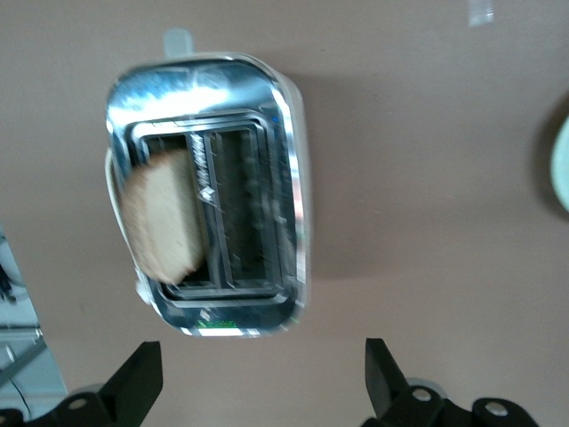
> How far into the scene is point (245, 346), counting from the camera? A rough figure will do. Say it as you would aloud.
Twenty-two inches
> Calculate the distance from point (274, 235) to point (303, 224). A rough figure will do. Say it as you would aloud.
One inch
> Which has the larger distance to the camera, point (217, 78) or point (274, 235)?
Point (274, 235)
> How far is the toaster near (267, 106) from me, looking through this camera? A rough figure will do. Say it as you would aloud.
Ten inches
